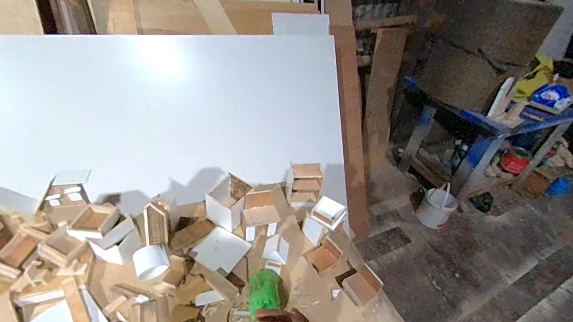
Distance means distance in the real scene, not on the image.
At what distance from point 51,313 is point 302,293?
1.445 ft

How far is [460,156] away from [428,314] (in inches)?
45.72

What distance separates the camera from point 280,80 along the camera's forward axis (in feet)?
4.112

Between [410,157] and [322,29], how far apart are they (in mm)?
1316

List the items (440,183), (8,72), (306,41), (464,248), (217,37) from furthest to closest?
1. (440,183)
2. (464,248)
3. (306,41)
4. (217,37)
5. (8,72)

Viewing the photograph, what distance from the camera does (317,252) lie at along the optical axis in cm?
61.0

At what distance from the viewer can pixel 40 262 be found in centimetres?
51.8

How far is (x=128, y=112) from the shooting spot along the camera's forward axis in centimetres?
98.2

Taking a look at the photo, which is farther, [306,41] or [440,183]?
[440,183]

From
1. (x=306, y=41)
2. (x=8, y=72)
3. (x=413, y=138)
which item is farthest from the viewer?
(x=413, y=138)

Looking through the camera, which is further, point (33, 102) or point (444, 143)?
point (444, 143)

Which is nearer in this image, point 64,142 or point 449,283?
point 64,142

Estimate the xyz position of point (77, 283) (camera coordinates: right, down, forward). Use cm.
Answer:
(-38.1, 22.3, 50.7)

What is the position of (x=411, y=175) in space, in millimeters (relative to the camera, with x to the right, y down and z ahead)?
(989, 114, 2203)

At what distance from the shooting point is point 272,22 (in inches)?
49.64

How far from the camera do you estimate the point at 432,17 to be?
2146mm

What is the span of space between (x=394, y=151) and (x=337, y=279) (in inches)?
81.01

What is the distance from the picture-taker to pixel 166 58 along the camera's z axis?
1026 millimetres

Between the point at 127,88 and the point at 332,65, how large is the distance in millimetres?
836

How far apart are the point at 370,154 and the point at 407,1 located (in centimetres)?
121.4

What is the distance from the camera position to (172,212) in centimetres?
64.6

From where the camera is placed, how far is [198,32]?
3.548 ft

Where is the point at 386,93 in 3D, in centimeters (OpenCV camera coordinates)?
(76.0, -51.4, 211.4)
